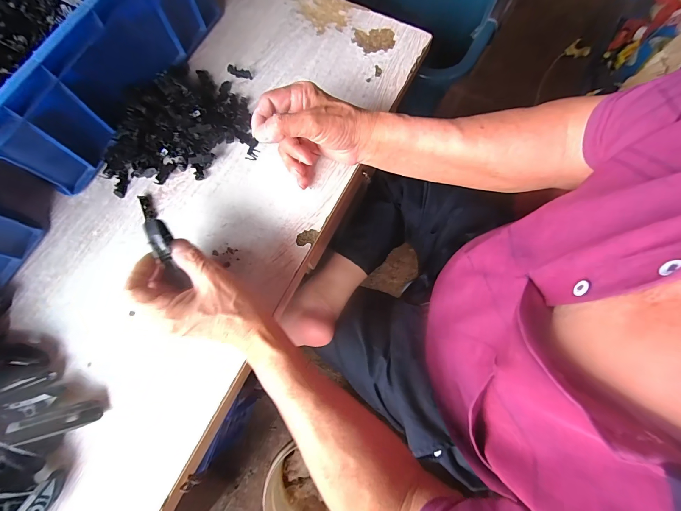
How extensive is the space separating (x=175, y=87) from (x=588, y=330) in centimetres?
48.0

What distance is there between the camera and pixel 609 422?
152 mm

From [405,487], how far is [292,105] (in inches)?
15.04

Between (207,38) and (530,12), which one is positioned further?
(530,12)

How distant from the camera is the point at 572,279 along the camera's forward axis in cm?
22.8

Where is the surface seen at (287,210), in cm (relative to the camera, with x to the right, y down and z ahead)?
(-6.4, -5.5, 39.1)

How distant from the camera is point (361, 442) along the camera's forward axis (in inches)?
11.58

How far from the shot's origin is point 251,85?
43.1 centimetres

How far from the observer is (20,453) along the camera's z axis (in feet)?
0.982

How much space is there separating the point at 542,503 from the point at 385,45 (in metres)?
0.516

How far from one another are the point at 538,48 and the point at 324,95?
1.535 meters

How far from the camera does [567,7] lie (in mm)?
1394

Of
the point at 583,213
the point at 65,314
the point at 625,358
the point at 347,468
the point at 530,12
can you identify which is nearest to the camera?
the point at 625,358

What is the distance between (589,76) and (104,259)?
6.135 feet

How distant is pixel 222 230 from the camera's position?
1.258ft

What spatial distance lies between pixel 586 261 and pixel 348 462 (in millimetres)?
250

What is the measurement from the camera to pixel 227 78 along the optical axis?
1.432ft

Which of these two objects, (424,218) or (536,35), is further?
(536,35)

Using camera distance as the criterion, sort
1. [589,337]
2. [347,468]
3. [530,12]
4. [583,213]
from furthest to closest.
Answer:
[530,12]
[347,468]
[583,213]
[589,337]

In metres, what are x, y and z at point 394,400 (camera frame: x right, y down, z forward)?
(0.081, 0.215, 0.476)

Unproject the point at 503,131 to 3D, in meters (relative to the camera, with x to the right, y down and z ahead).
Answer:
(0.165, -0.125, 0.321)

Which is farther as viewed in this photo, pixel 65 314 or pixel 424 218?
pixel 424 218

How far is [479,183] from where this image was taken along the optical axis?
0.370 meters
